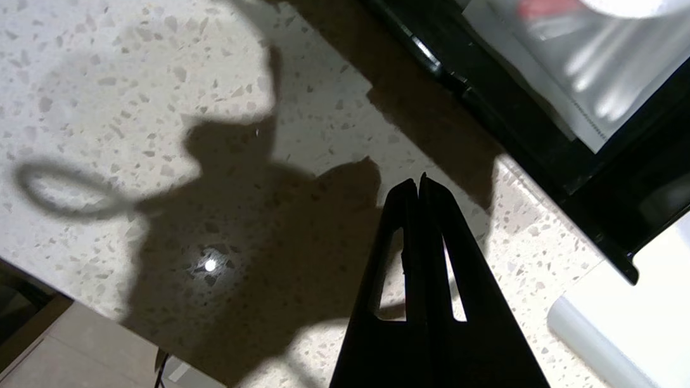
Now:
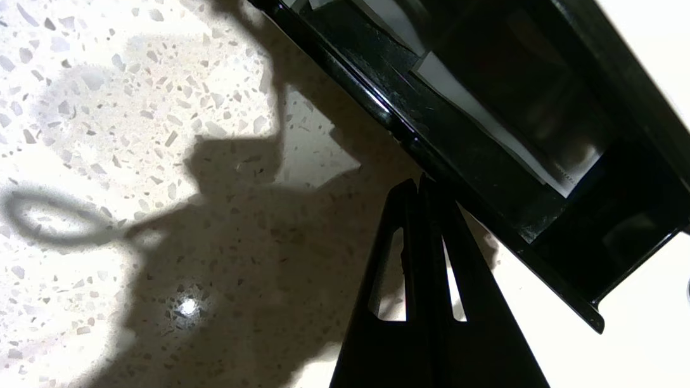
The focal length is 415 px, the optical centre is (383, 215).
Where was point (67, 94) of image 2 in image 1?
out of view
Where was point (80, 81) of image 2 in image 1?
out of view
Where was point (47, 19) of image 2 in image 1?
out of view
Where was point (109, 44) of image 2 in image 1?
out of view
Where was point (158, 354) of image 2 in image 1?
[306, 183]
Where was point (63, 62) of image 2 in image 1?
out of view
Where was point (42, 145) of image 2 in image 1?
out of view
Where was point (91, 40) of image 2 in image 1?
out of view
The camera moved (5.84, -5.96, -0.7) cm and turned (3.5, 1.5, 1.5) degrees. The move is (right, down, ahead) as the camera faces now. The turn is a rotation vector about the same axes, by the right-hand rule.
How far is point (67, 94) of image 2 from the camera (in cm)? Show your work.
In image 1: out of view, so can't triangulate
Estimated depth ≈ 13.5 cm
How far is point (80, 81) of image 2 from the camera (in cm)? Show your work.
In image 1: out of view, so can't triangulate
Estimated depth ≈ 13.4 cm
